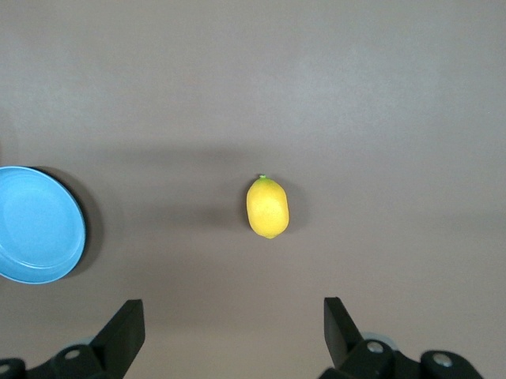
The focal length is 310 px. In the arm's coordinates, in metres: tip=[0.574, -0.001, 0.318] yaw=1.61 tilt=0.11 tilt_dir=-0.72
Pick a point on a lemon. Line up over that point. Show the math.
Lemon: at (266, 197)
Going straight down, the gripper lands at: (259, 196)
Gap right in the picture ≈ 0.009 m
Gap up in the picture ≈ -0.001 m
Picture right, in the arm's axes = (cos(yaw), sin(yaw)) = (cos(1.61), sin(1.61)) = (-0.039, 0.999)
Picture up, in the arm's axes = (-sin(yaw), cos(yaw)) = (-0.999, -0.039)
Move = gap right × picture right + gap up × picture up = 0.009 × (-0.039, 0.999) + (-0.001) × (-0.999, -0.039) = (0.001, 0.009) m
New position = tip + move = (0.574, -0.001) + (0.001, 0.009) = (0.575, 0.008) m
Length of the move = √(0.001² + 0.009²) = 0.009 m
Lined up before the move (within 0.02 m)? 0.009 < 0.02, so yes
